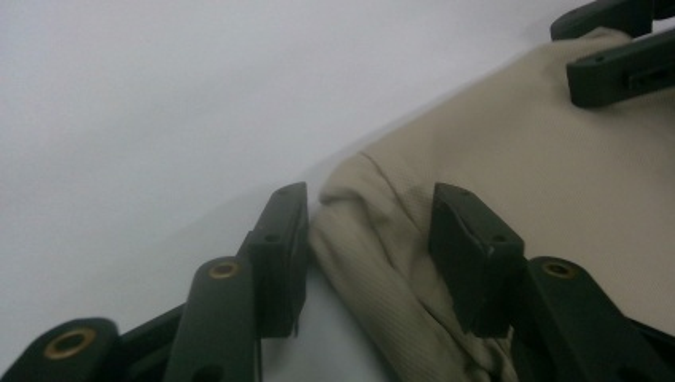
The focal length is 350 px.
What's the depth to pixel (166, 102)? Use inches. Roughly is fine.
About 6 inches
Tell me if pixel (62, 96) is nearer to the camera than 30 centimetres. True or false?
True
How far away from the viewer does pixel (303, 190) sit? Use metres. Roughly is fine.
About 0.10 metres
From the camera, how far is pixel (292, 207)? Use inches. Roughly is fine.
About 3 inches
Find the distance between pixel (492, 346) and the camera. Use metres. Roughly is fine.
About 0.08 metres
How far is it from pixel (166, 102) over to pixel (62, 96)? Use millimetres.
About 40 millimetres
